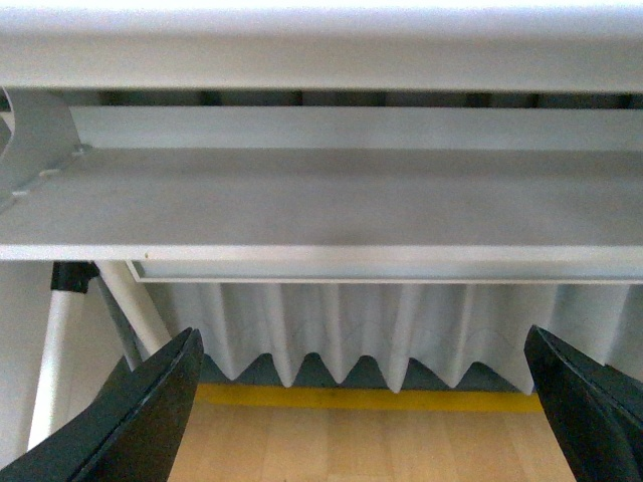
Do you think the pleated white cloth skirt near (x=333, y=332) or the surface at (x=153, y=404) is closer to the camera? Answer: the surface at (x=153, y=404)
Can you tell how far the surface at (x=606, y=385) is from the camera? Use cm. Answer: 7.5 cm
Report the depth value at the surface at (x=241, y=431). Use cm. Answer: 78.0 cm
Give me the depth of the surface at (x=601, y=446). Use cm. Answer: 7.5 cm
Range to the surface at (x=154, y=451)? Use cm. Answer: 7.8 cm
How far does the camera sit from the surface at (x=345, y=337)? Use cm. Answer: 81.0 cm
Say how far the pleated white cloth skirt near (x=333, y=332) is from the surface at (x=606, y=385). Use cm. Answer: 72.0 cm
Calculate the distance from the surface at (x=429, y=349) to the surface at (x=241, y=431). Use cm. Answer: 41.3 cm
